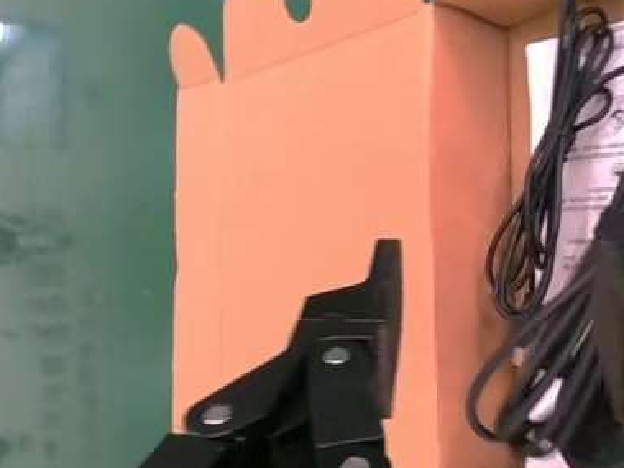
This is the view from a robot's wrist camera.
depth at the surface at [541, 288] (mm) = 295
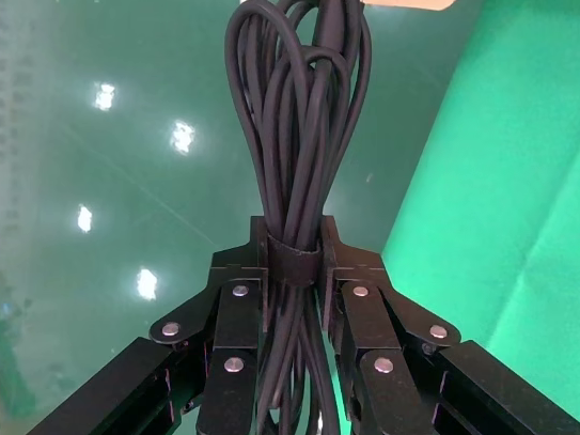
depth at the coil at [299, 121] (mm) = 138
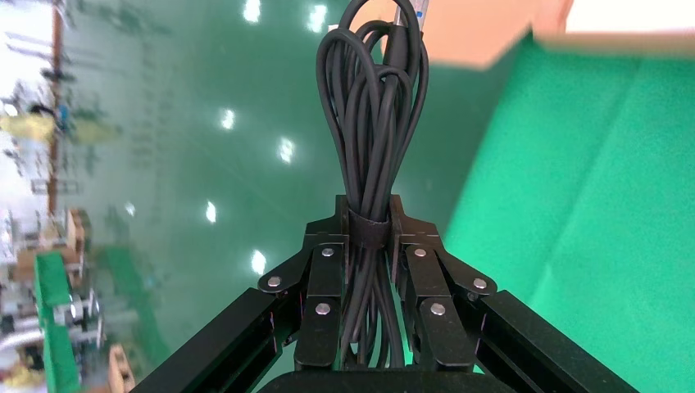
depth at the surface at [441, 178] (mm) = 435
